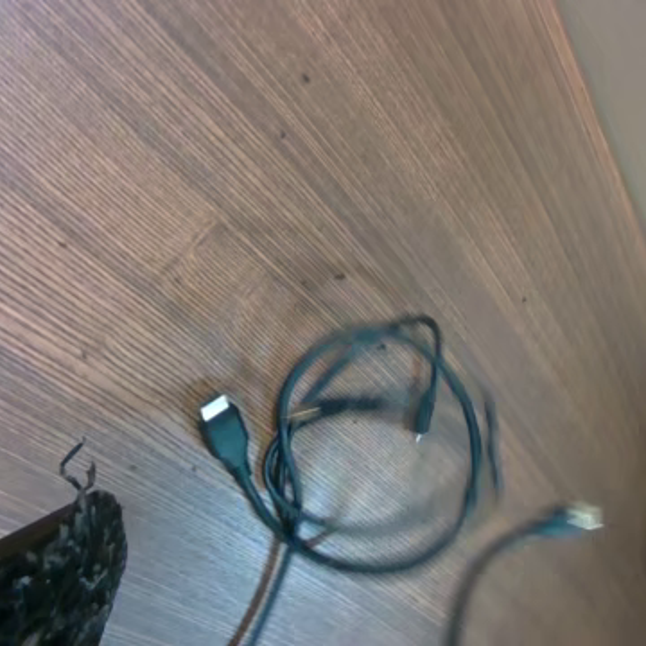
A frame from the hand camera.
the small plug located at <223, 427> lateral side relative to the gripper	Left.
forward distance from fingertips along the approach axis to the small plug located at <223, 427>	17 cm.
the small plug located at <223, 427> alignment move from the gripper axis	10 cm left; 11 cm down.
